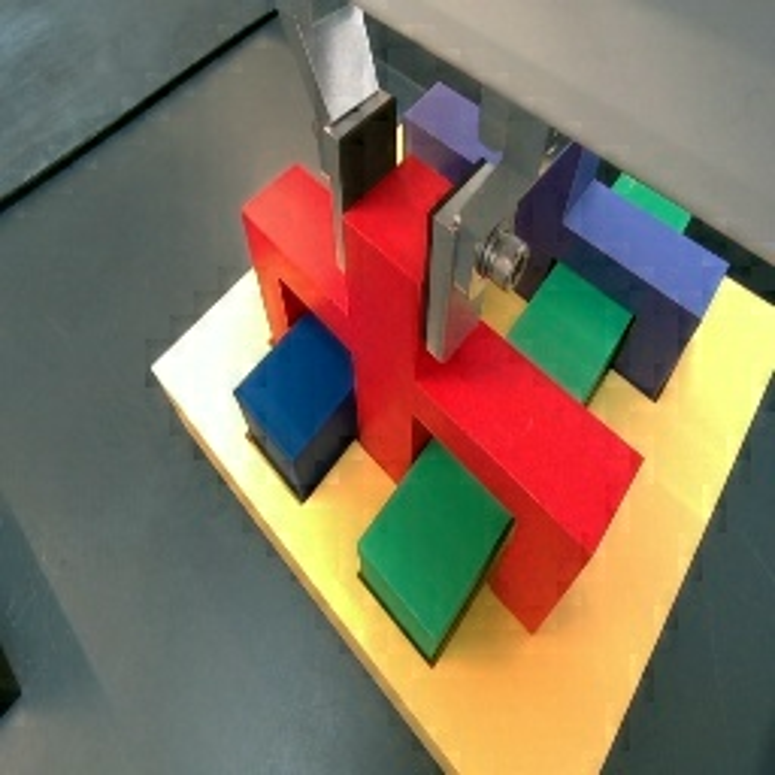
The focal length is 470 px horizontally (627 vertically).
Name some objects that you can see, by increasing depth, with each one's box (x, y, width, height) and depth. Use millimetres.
green block: [357, 442, 155, 221]; 164 mm
yellow wooden board: [154, 272, 621, 503]; 170 mm
blue block: [233, 315, 124, 185]; 192 mm
purple block: [560, 182, 167, 218]; 192 mm
green block: [509, 263, 124, 140]; 203 mm
purple block: [515, 145, 84, 155]; 217 mm
green block: [612, 176, 78, 57]; 237 mm
purple block: [403, 82, 97, 103]; 237 mm

